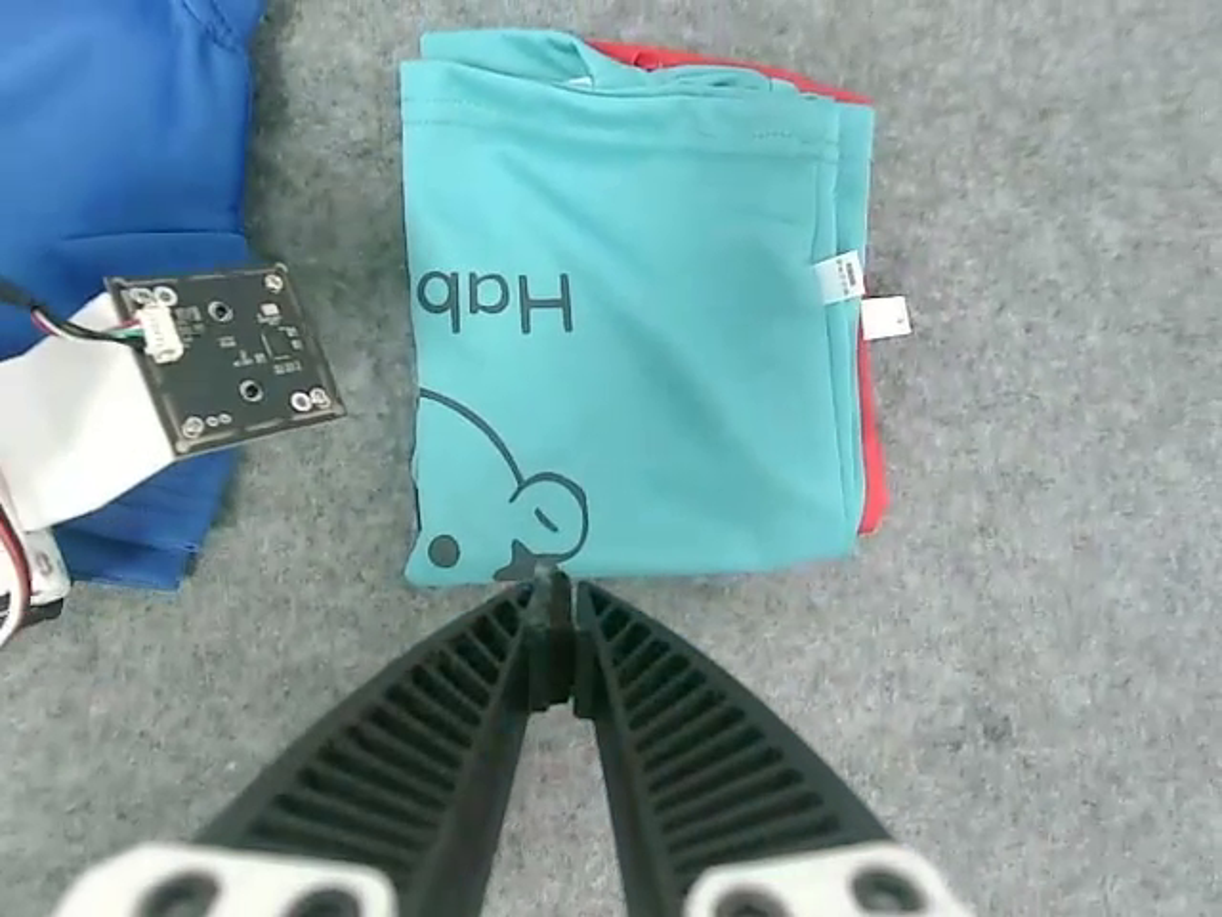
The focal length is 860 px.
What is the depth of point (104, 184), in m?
0.273
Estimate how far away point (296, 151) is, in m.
0.289
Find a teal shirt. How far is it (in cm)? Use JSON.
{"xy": [631, 344], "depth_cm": 27.5}
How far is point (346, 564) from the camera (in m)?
0.286
